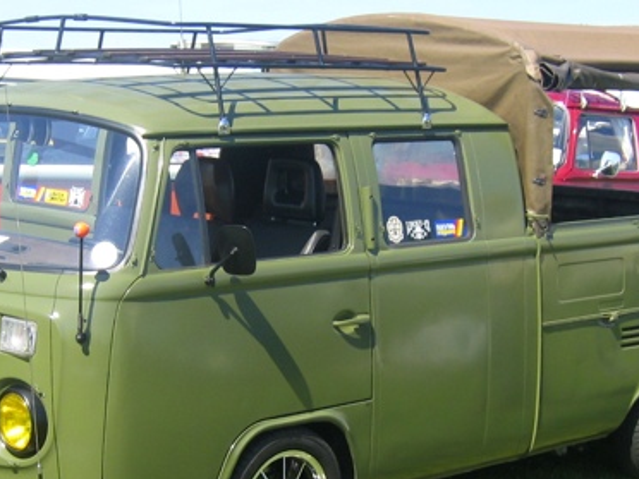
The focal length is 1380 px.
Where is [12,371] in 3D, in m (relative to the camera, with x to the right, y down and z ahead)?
(-1.16, 0.50, 5.21)

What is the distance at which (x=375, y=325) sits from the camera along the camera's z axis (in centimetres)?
602

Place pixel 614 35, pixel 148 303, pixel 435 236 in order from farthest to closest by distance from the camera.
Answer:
pixel 614 35 > pixel 435 236 > pixel 148 303

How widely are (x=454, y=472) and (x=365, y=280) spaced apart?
1197 mm

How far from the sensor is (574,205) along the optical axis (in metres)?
8.73

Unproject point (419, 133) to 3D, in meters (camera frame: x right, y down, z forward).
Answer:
(0.46, -0.49, 6.38)

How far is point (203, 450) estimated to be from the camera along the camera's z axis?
545cm

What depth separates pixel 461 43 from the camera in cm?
723

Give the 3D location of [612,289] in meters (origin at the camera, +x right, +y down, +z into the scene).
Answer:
(1.50, 0.25, 7.07)

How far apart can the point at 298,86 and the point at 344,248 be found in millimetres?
838

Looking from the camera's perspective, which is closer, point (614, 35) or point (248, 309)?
point (248, 309)

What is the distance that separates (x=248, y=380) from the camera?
219 inches

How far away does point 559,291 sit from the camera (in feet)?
22.3

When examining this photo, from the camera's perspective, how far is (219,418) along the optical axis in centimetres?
548

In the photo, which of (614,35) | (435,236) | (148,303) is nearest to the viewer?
(148,303)

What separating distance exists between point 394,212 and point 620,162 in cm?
836

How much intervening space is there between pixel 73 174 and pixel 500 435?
2.44 m

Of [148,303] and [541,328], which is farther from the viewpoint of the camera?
[541,328]

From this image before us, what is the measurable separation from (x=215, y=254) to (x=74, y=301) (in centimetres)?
62

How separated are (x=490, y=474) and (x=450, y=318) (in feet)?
5.39

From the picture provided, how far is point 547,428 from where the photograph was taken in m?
6.83

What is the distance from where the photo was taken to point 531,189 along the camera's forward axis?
6.69 meters
